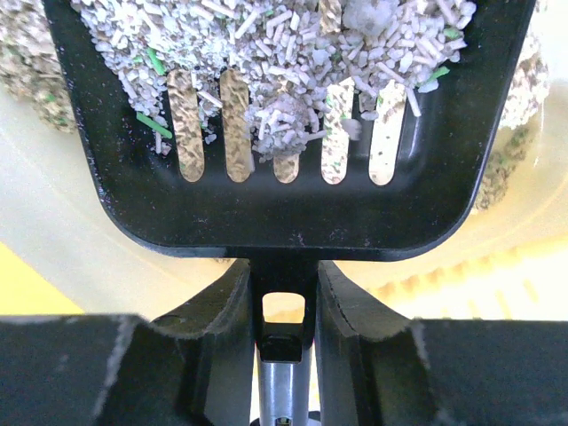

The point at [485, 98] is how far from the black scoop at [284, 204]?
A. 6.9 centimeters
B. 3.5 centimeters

A

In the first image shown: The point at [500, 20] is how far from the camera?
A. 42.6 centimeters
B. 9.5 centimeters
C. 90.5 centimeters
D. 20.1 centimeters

B

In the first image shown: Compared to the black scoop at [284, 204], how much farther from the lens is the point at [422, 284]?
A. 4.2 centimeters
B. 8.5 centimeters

A

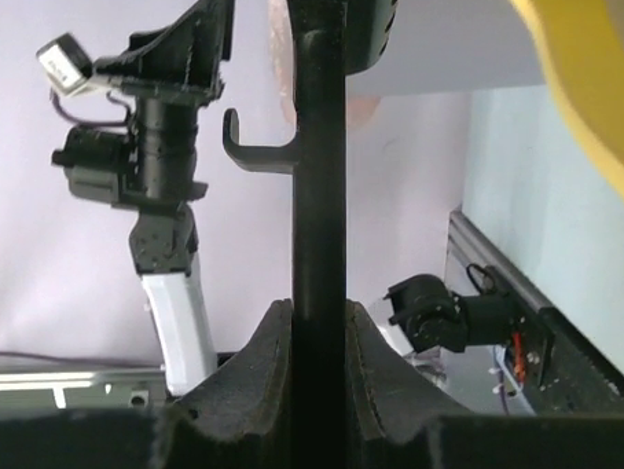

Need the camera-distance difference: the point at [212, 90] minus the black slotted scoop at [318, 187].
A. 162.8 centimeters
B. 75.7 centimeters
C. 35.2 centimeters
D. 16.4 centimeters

C

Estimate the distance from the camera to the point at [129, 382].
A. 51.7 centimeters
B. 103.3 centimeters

B

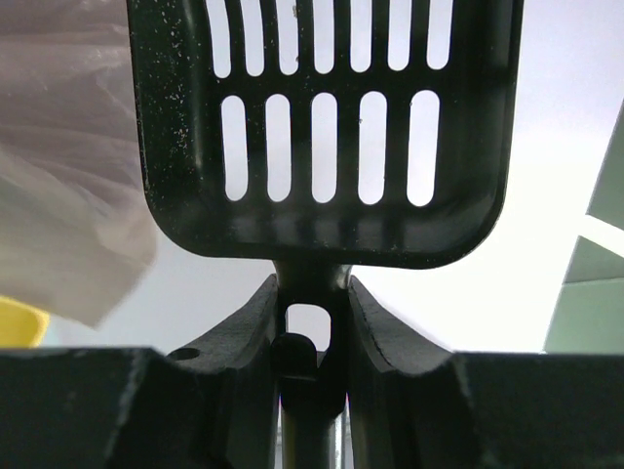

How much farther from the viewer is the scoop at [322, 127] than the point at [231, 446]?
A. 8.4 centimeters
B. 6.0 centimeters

B

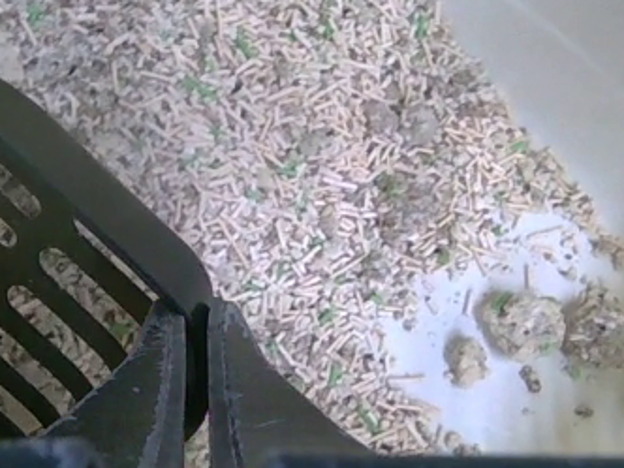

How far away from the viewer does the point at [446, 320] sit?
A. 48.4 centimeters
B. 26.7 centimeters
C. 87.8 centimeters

B

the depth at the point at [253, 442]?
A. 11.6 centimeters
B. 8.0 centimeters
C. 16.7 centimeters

B

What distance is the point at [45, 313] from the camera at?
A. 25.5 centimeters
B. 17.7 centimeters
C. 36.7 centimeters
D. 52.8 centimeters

B

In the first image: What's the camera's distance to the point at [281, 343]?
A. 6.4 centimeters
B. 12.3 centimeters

B

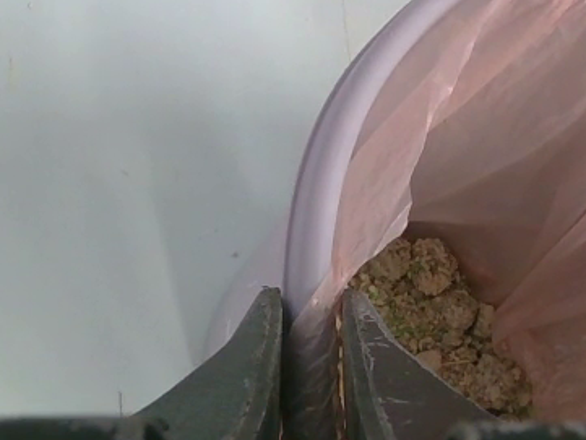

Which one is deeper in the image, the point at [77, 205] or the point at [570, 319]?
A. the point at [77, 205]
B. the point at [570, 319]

A

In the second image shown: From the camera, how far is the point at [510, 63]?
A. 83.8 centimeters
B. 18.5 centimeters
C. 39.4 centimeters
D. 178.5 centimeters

C

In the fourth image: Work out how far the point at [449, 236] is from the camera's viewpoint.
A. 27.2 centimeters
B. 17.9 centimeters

A

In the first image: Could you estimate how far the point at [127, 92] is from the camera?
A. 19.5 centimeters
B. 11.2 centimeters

B

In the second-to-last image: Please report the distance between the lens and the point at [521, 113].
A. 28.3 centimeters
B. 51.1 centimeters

A

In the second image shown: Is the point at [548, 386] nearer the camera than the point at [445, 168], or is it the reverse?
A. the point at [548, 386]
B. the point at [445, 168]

A

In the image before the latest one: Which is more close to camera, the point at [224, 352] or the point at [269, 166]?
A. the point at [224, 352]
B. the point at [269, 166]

A

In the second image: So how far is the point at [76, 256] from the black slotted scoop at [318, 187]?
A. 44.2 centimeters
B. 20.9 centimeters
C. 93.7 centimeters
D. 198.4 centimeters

C

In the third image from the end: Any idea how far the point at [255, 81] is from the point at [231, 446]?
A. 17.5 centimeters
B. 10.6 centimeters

B

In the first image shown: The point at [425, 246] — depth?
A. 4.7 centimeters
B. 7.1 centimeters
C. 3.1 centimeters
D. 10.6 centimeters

D

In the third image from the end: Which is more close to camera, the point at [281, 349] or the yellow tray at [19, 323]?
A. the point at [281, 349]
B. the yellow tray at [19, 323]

A

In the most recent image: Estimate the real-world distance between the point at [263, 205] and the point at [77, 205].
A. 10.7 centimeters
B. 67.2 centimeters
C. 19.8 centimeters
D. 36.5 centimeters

A

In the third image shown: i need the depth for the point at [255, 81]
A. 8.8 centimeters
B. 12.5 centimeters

B

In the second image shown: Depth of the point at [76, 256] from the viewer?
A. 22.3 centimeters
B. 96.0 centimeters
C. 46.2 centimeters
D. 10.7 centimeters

B

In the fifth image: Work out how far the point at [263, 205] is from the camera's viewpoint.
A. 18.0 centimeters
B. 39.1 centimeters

B

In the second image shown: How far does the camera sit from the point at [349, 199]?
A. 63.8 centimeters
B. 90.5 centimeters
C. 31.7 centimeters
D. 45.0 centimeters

B

